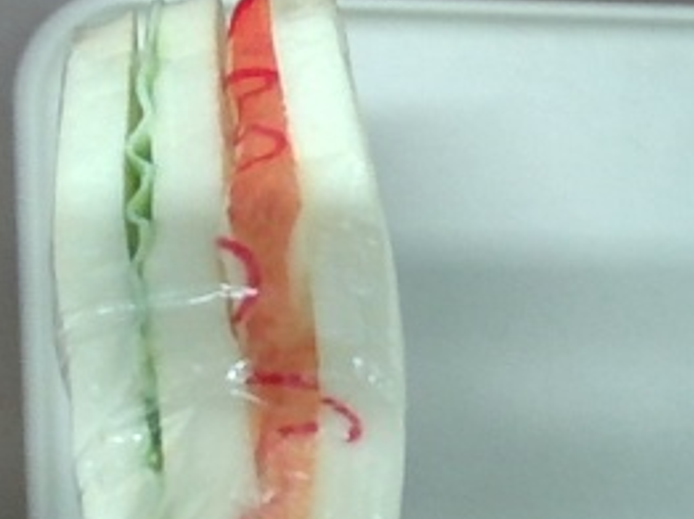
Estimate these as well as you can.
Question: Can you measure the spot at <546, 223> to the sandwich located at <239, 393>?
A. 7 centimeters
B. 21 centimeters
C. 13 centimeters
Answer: B.

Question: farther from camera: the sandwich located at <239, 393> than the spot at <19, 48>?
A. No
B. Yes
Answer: A.

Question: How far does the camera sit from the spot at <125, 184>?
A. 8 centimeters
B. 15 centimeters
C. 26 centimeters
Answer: B.

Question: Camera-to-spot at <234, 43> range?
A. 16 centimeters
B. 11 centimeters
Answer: A.

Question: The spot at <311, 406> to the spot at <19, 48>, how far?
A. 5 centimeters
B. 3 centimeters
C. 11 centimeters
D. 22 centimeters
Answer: D.

